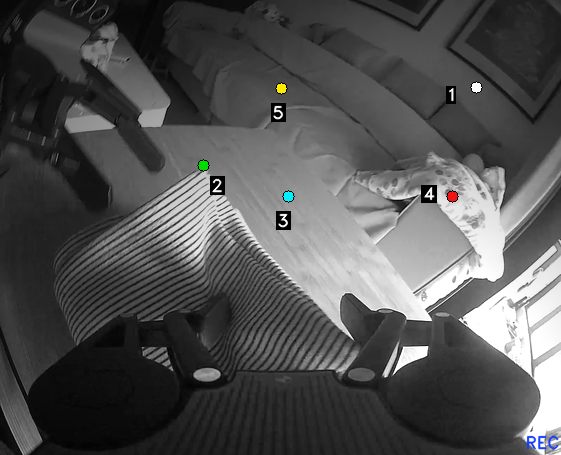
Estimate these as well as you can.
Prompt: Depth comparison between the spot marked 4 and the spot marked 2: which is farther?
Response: the spot marked 4

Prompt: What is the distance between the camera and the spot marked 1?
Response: 102.8 centimetres

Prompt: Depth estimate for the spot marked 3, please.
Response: 40.6 centimetres

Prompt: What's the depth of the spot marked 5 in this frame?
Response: 113.7 centimetres

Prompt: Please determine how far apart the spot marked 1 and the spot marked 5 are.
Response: 115.6 centimetres

